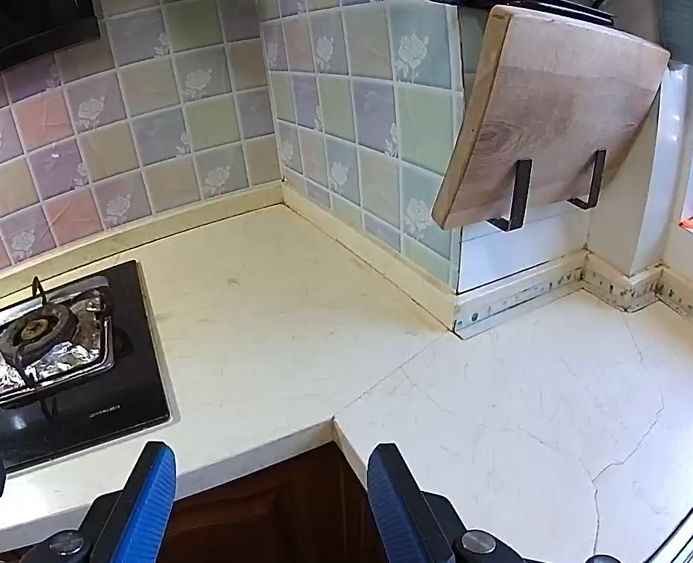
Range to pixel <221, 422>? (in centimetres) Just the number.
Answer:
49.6
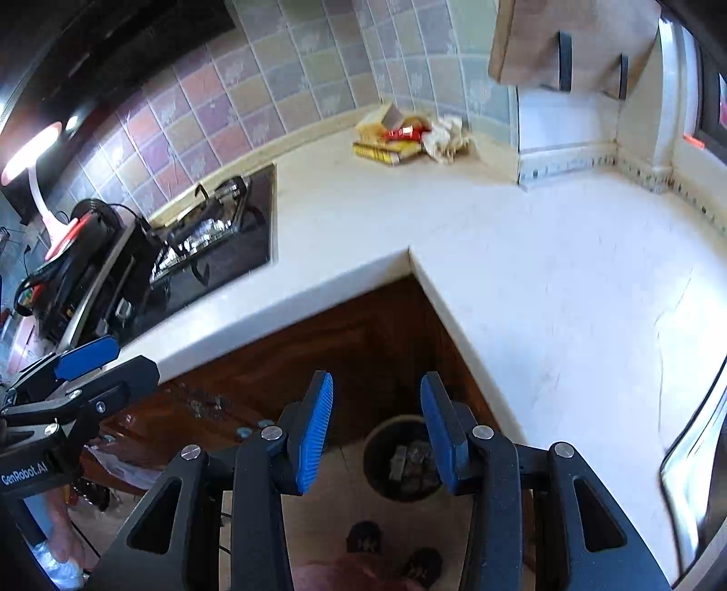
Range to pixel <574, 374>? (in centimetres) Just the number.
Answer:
20.6
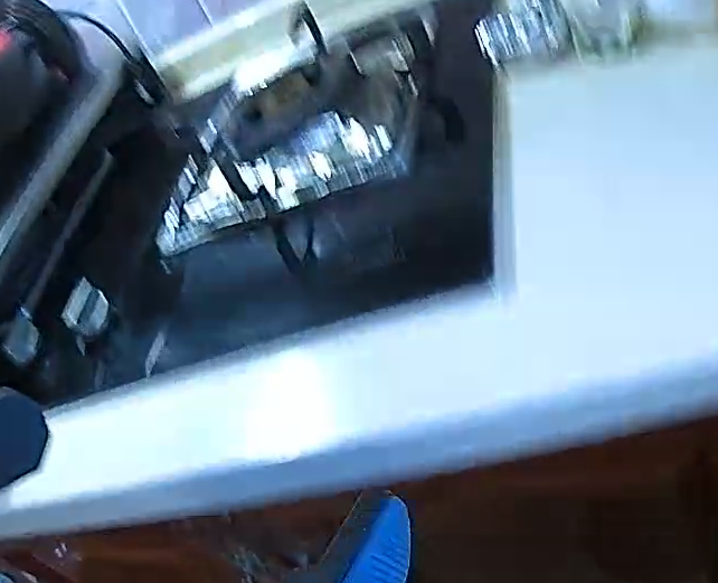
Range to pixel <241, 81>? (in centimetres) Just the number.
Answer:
70.3
